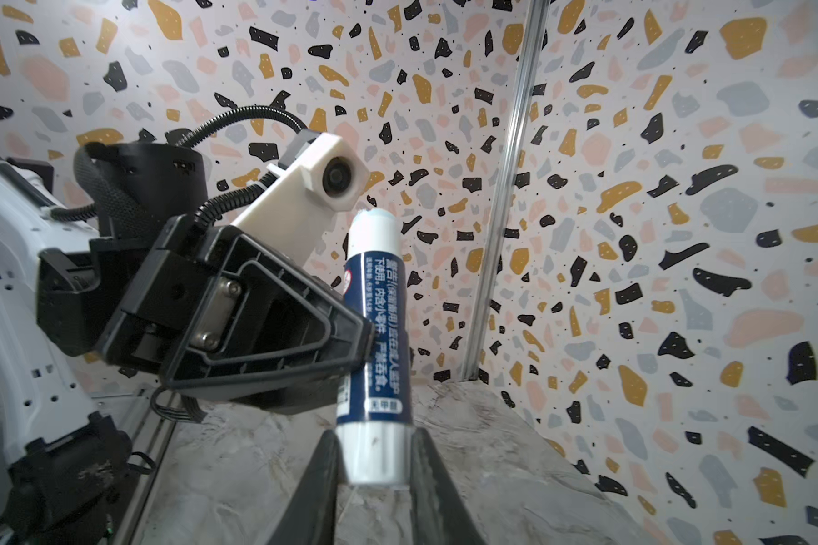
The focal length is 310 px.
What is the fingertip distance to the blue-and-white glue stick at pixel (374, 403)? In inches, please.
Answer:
0.5 in
